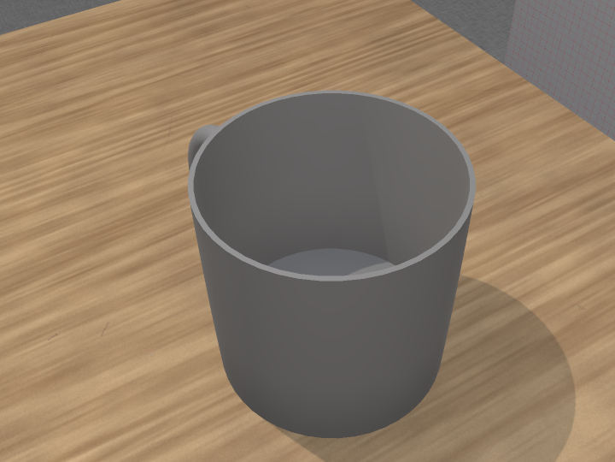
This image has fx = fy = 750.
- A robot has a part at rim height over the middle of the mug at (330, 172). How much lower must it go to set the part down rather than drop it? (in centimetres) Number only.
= 8.5
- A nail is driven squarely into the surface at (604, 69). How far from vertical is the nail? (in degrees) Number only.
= 90
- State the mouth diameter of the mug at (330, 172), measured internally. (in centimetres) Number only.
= 9.3
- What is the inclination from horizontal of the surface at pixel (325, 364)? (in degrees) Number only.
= 89
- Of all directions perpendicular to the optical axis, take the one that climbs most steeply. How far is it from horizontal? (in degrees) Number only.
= 45
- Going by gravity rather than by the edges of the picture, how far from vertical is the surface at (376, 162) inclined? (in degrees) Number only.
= 0
